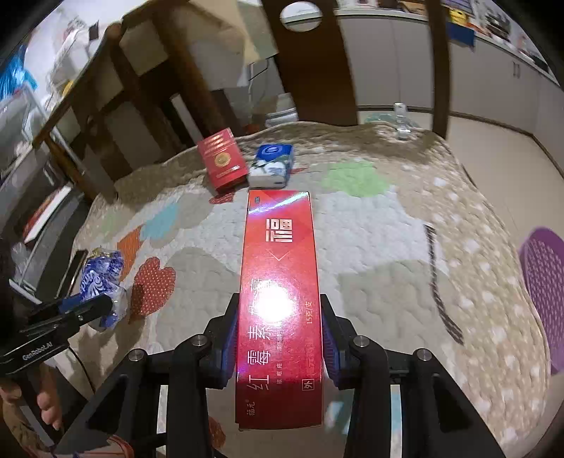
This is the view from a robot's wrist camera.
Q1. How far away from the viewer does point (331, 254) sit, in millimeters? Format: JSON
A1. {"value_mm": 198}

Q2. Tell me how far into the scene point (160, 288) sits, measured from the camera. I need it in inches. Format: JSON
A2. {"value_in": 9.1}

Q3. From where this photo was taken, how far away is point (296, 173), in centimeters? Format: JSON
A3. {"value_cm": 29.4}

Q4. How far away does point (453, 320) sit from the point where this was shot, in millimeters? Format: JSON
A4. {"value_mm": 123}

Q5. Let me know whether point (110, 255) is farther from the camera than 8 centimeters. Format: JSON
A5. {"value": true}

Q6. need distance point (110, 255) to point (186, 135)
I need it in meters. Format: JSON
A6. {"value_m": 1.290}

